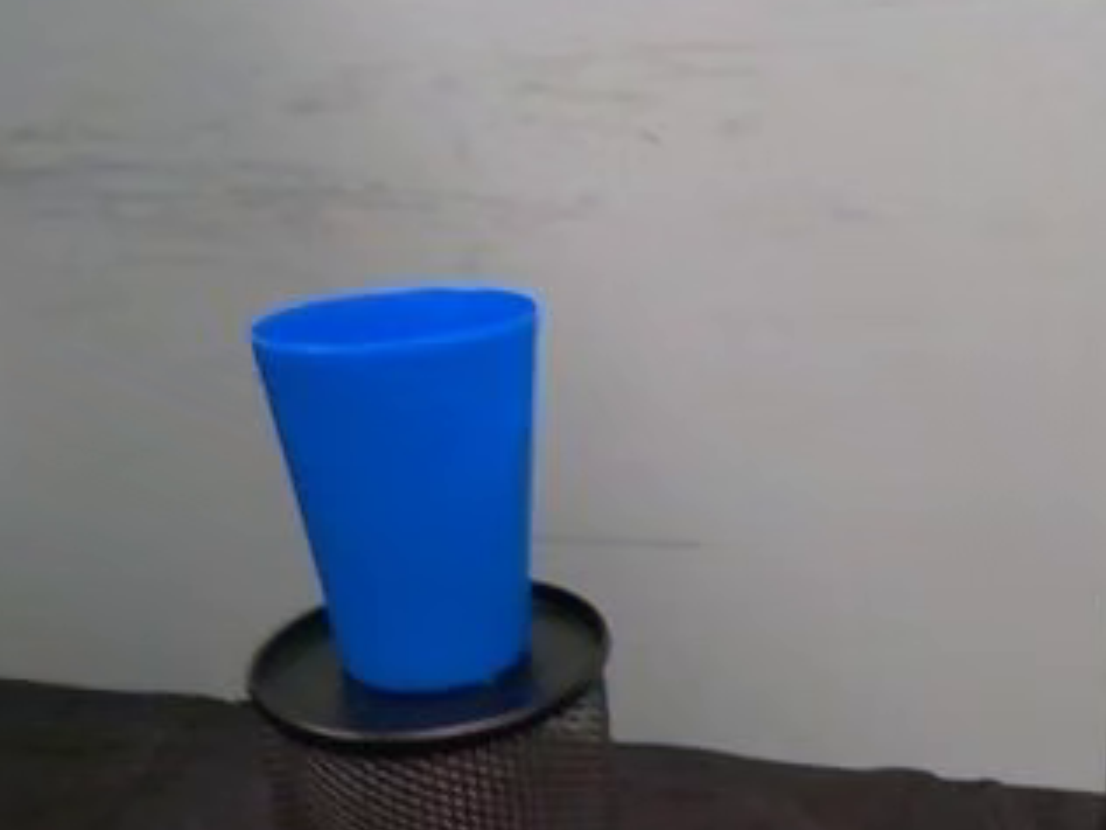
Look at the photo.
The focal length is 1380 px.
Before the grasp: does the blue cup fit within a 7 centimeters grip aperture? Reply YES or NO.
YES
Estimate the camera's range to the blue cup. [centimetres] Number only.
27.5
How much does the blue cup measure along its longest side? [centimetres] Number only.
9.3
